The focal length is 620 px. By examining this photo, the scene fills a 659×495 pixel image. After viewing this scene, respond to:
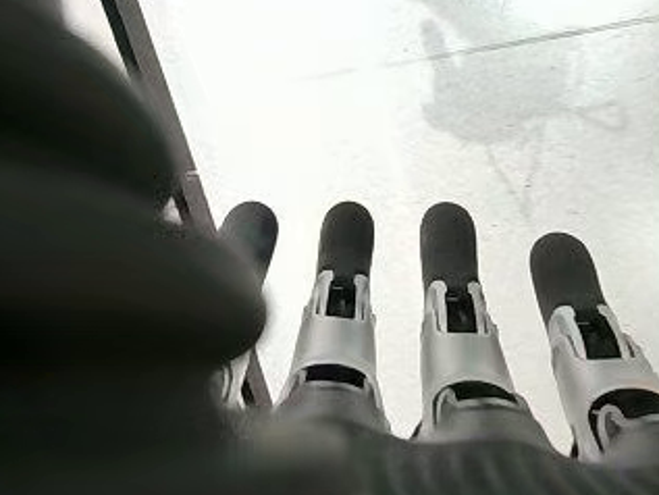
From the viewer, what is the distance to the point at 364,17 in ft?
1.878

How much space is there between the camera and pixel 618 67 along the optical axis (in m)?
0.544

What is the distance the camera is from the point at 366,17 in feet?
1.877

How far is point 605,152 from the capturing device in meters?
0.576

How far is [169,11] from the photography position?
607mm

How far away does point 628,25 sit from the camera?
0.530m
